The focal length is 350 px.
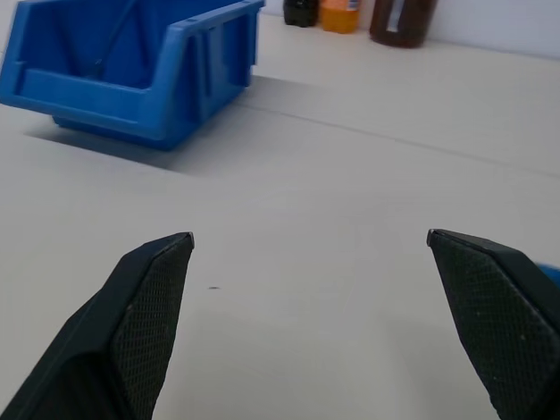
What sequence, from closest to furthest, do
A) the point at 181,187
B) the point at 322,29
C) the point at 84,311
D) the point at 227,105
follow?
the point at 84,311 → the point at 181,187 → the point at 227,105 → the point at 322,29

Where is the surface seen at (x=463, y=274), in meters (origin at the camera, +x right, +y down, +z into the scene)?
(0.044, 0.016, 0.086)

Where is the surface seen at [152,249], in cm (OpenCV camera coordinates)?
(-2.9, 0.9, 8.1)

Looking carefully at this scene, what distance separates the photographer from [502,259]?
0.07 m

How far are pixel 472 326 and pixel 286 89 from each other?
0.29 m

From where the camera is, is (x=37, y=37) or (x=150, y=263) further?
(x=37, y=37)

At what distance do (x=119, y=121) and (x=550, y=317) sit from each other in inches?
8.53

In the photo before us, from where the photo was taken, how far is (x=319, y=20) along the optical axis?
549 millimetres

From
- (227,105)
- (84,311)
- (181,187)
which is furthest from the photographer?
(227,105)

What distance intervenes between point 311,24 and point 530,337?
22.71 inches

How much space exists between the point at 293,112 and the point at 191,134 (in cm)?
9.2

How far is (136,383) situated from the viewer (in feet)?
0.21

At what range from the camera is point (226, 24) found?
256mm

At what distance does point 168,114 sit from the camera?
0.21 m

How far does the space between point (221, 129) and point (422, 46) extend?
397 mm

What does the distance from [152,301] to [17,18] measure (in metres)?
0.25

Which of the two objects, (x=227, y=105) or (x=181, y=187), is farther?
(x=227, y=105)

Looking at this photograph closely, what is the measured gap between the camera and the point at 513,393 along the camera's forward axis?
0.07 meters

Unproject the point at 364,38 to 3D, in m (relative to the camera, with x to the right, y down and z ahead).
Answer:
(0.126, -0.254, 0.524)

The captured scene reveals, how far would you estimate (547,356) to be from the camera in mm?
59

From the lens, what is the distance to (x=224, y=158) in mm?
237

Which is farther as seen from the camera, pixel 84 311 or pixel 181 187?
pixel 181 187

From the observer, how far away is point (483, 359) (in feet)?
0.25
